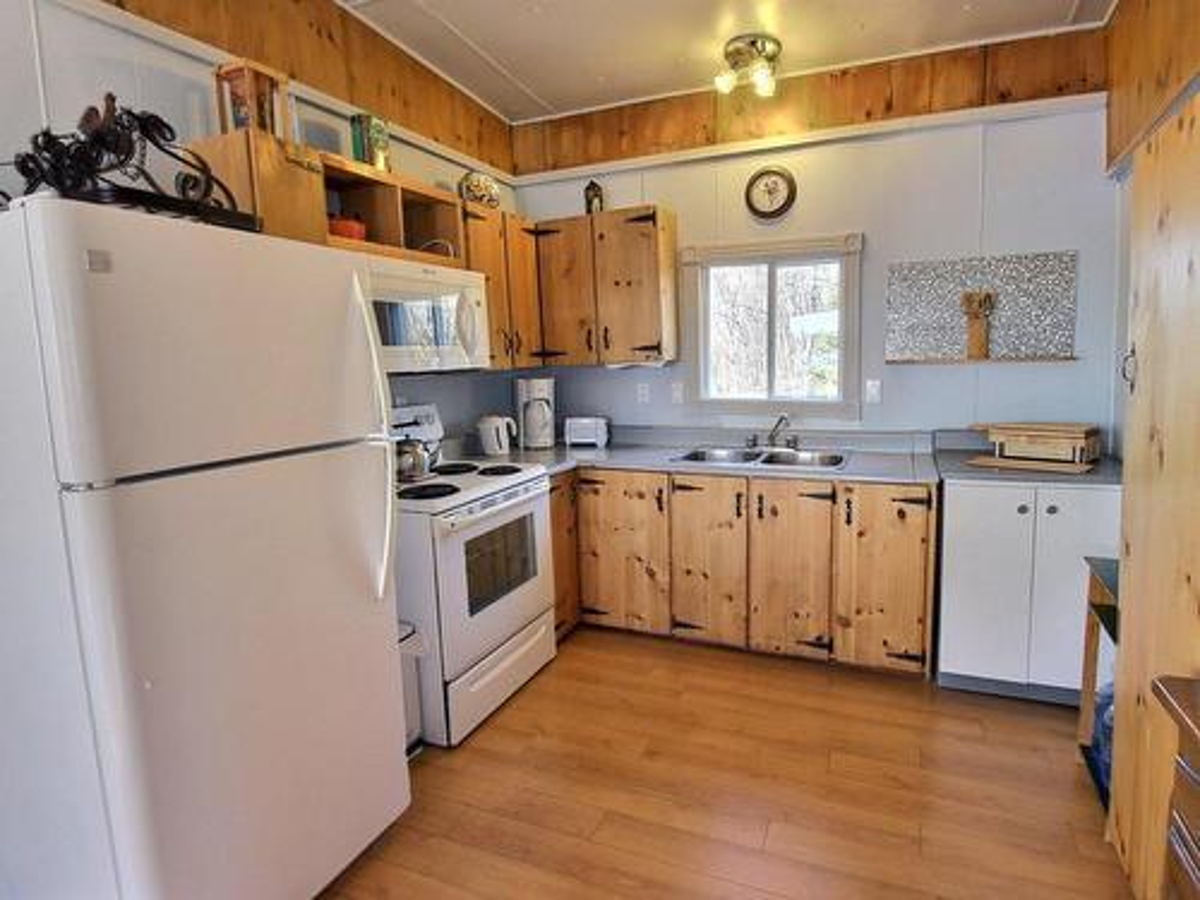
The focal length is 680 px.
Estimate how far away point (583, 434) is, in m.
3.81
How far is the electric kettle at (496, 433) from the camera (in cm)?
352.5
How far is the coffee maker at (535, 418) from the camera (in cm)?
376.4
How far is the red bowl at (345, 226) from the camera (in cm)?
239.3
